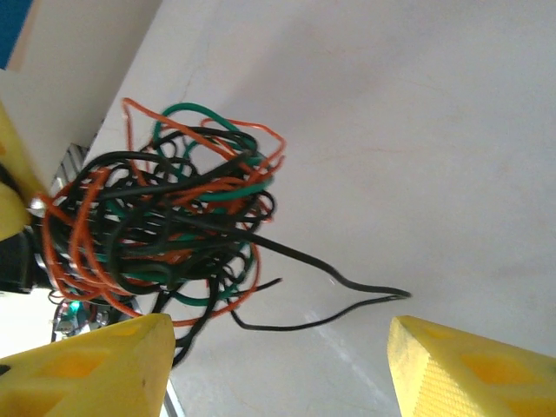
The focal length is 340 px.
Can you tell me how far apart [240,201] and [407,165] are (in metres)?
0.12

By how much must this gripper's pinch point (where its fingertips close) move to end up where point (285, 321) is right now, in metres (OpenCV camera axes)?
(0.005, 0.042, 0.136)

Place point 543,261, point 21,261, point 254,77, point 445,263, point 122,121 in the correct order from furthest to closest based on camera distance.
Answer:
point 122,121
point 21,261
point 254,77
point 445,263
point 543,261

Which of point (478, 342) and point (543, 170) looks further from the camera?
point (543, 170)

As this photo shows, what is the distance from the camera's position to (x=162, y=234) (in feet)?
0.35

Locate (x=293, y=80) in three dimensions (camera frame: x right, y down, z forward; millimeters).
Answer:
(14, -106, 283)

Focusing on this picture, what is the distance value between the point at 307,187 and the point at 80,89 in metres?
0.54

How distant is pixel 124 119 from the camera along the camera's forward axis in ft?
1.61

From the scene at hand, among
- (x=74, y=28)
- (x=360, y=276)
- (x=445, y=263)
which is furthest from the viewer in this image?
(x=74, y=28)

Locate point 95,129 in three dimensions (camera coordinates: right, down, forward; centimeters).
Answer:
(-34.3, -15.1, 64.6)

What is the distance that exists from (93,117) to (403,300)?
64.7cm

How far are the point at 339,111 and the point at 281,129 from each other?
5.3 centimetres

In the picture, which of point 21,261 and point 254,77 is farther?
point 21,261

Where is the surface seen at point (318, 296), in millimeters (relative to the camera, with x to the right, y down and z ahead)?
(27, 56, 219)

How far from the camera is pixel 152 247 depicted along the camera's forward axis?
10.4 cm

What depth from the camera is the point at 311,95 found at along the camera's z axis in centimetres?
26.5

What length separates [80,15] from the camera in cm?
54.2

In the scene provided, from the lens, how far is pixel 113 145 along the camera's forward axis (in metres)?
0.50

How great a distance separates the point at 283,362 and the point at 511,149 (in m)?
0.18

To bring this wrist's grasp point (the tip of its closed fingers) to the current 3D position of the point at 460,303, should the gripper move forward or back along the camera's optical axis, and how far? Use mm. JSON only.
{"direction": "forward", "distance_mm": 72}

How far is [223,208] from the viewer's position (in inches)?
4.67

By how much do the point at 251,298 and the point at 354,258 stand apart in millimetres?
89

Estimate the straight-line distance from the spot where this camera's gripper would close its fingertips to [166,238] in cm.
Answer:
4.4

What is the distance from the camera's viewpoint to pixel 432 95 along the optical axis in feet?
0.66

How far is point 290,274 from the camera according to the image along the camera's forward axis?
0.24m

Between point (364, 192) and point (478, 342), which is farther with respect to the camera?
point (364, 192)

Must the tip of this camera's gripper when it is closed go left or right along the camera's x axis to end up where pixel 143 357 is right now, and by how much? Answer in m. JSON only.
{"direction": "left", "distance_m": 0.031}
